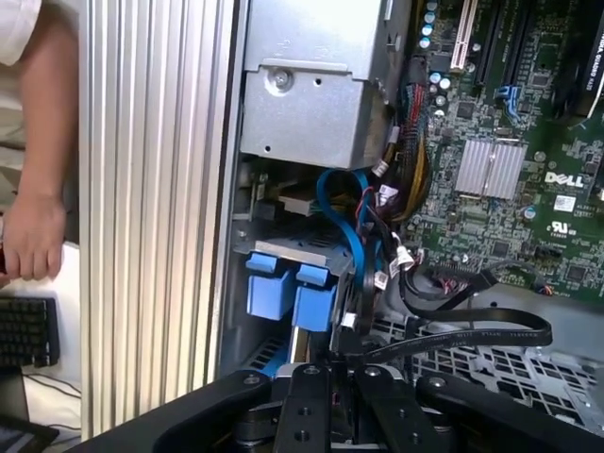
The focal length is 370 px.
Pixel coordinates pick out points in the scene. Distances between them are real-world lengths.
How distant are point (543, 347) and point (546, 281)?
66 millimetres

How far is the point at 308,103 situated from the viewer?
0.189 metres

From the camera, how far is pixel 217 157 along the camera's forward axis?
391 millimetres

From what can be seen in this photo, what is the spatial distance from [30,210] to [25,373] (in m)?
0.343

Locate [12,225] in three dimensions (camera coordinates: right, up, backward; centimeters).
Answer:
(-47.7, 0.9, -60.7)

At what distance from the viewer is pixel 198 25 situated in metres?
0.372

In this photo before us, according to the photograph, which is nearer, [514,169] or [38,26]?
[514,169]

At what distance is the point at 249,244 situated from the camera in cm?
23.3

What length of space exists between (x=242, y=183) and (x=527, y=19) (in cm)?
23.9

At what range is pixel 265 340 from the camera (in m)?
0.330

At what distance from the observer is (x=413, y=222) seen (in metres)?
0.316

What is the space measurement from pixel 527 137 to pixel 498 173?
0.034 m

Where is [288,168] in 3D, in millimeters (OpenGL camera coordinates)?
(-10, 42, -251)

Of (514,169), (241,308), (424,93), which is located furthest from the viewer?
(514,169)

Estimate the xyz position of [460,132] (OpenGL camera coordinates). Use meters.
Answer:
(0.127, 0.079, -0.298)

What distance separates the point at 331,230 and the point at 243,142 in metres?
0.107

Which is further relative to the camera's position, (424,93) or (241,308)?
(241,308)

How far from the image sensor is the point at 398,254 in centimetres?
26.6

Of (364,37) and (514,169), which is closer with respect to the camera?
(364,37)

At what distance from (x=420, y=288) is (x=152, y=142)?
0.320m

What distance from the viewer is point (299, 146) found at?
194 mm

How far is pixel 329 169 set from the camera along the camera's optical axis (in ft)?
0.867

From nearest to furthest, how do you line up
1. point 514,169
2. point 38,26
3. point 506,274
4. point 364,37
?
point 364,37
point 514,169
point 506,274
point 38,26
